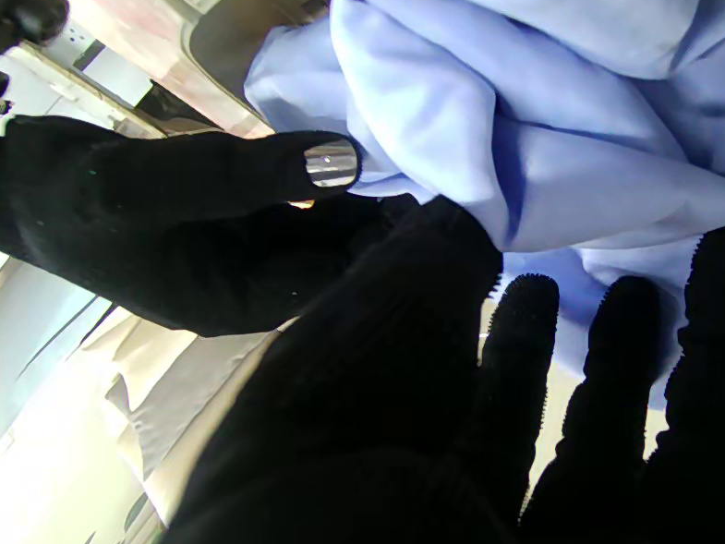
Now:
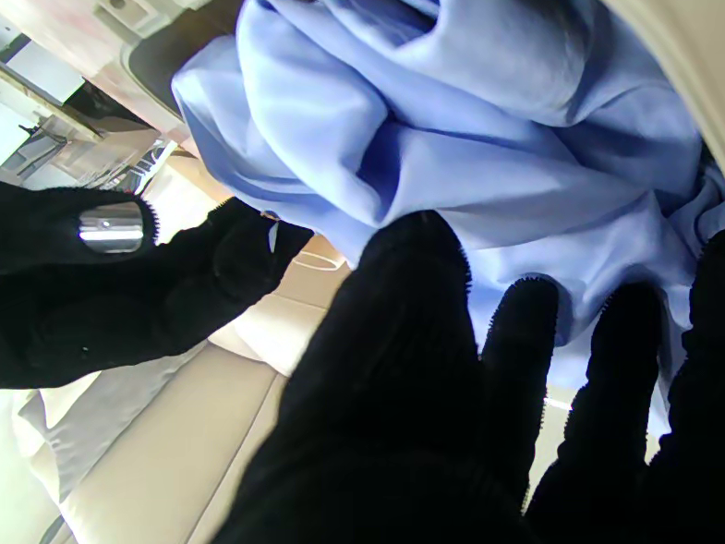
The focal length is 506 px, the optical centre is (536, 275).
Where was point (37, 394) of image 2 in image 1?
[121, 378]
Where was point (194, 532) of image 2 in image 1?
hidden
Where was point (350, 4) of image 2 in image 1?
out of view
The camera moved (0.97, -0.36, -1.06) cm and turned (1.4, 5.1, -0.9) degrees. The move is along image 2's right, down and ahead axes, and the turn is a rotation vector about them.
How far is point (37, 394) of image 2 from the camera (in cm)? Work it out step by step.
Same point in image 1: (121, 378)
Lens distortion: too large to triangulate
Estimated depth ≈ 69.1 cm
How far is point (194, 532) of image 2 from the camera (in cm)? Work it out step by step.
Same point in image 1: hidden, so can't triangulate
Estimated depth ≈ 41.4 cm
